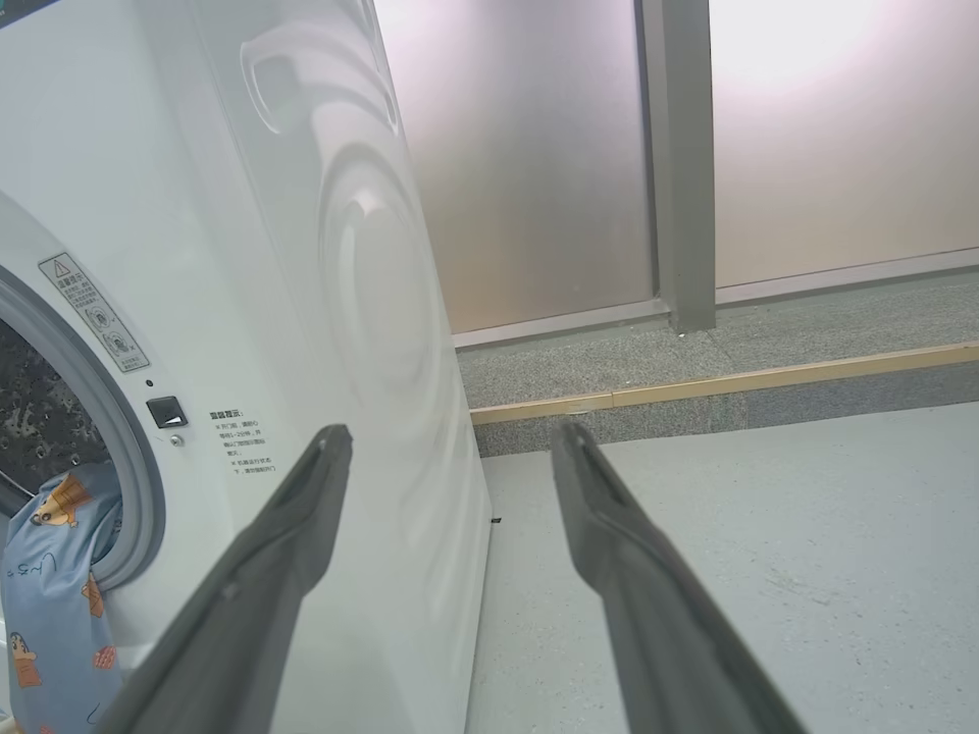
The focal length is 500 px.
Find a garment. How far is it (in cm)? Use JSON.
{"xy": [67, 679], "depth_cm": 41.1}
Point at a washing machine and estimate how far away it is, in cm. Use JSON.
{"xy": [121, 273], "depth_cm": 28.5}
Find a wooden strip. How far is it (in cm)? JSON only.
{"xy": [860, 368], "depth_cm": 89.4}
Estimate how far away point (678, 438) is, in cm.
98.6
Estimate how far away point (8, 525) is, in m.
0.448
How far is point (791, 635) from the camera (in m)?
0.579
